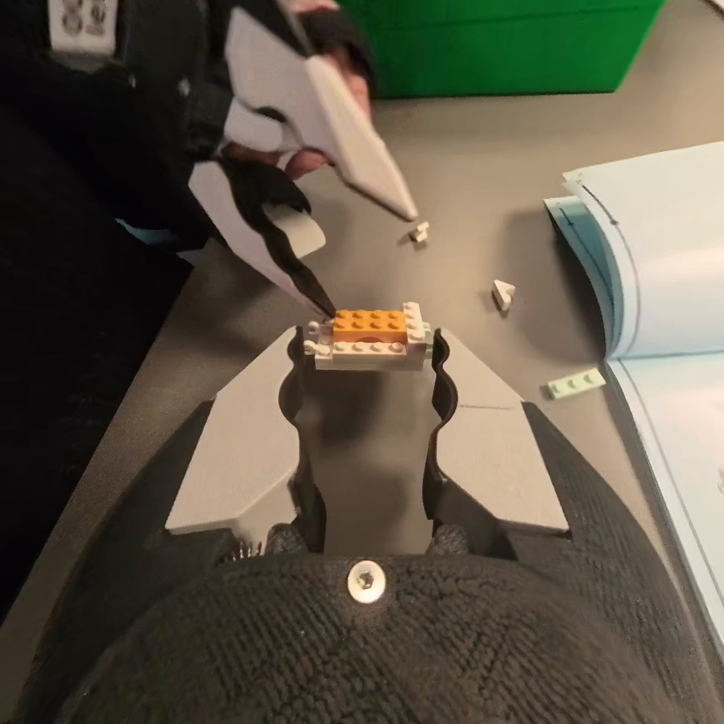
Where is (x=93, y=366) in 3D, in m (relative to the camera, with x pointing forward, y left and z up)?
(0.192, 0.156, -0.002)

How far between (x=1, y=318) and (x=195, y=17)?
0.155 meters

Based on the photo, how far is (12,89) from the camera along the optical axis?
7.77 inches

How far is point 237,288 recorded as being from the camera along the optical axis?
0.229 m

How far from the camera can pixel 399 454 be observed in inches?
6.10

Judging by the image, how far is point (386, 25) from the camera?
253 millimetres

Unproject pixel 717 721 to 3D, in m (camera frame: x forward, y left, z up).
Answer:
(0.040, -0.045, -0.045)

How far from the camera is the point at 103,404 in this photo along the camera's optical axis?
0.197 metres

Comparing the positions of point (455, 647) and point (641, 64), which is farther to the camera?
point (641, 64)

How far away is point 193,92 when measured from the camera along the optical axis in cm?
14.1

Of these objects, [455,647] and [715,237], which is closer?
[455,647]

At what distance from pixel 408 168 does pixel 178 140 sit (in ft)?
0.543

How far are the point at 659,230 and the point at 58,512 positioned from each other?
33.0 centimetres

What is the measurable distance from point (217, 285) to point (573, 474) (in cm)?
23.7

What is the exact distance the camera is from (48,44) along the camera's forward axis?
13.1 centimetres

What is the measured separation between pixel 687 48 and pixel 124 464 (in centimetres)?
51.2

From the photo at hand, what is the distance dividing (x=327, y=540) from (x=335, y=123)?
0.549 ft

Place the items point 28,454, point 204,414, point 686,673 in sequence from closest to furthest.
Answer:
point 686,673 < point 204,414 < point 28,454

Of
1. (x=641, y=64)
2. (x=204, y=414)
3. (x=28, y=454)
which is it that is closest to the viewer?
(x=204, y=414)

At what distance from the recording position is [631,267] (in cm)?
13.6

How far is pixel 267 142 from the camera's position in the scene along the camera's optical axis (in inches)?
5.65

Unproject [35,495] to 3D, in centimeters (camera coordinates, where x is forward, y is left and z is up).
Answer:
(16.8, 16.5, -6.8)

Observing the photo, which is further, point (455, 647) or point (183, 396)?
point (183, 396)
